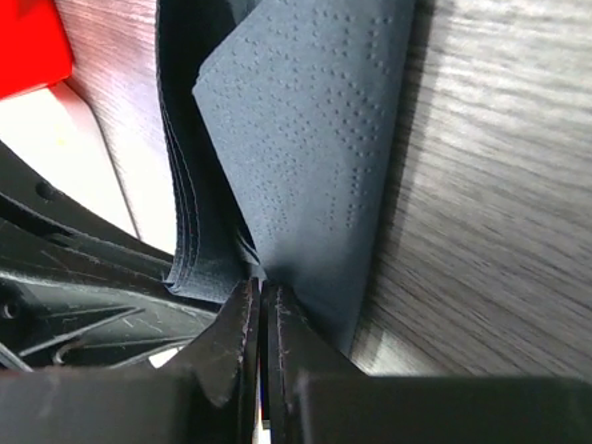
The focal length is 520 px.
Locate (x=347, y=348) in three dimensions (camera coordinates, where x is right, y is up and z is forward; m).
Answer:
(0.013, -0.033, 0.134)

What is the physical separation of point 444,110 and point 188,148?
0.256 feet

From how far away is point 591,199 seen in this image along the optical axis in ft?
0.212

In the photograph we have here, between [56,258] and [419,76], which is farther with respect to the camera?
[56,258]

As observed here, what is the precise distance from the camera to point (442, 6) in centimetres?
7.2

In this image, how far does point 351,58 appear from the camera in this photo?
0.085 m

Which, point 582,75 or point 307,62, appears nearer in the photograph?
point 582,75

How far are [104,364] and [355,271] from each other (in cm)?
12.4

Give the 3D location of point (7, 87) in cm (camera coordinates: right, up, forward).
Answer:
(-16.2, 7.5, 28.6)

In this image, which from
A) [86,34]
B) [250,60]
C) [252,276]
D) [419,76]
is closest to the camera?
[419,76]

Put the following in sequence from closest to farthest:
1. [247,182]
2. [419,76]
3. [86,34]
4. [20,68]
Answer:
[419,76]
[247,182]
[86,34]
[20,68]

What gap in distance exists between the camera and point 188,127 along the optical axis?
0.137 meters

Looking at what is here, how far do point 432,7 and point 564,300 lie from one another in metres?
0.045

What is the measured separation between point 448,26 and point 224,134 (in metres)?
0.063

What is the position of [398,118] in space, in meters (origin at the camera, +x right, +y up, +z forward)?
(0.017, 0.017, 0.089)

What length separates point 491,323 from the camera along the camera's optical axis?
89 millimetres

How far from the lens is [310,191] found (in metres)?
0.110

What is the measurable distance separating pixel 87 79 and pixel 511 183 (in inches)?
11.19

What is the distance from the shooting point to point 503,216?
0.078 metres

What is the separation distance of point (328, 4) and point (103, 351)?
162mm

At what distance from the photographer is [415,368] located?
0.117 metres

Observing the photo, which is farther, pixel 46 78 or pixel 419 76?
pixel 46 78

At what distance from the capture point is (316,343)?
9.7 centimetres
